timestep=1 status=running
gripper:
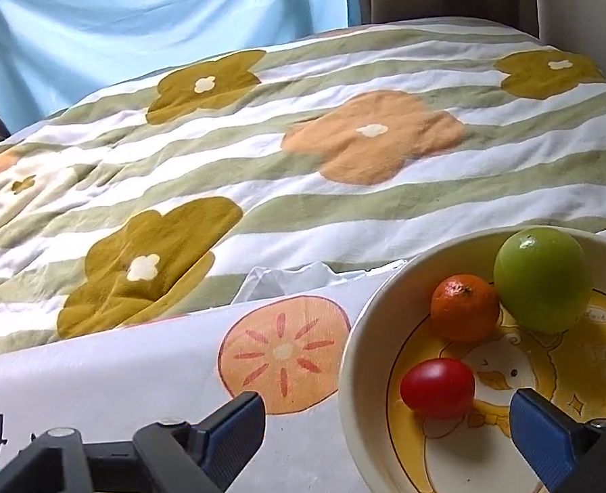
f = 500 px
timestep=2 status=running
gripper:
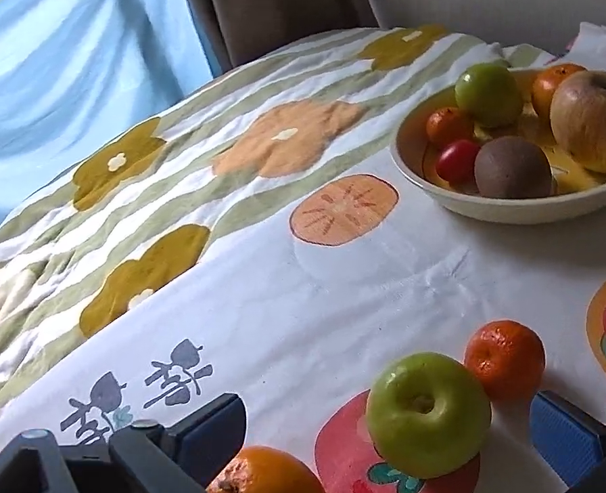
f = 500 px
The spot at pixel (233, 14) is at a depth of one hundred forty centimetres.
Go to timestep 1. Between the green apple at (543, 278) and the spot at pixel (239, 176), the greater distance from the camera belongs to the spot at pixel (239, 176).
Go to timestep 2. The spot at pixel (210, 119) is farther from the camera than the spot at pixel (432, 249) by eighty centimetres.
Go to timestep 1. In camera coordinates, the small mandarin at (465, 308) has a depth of twenty-four centimetres.
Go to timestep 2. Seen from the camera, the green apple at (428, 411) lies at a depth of nineteen centimetres.
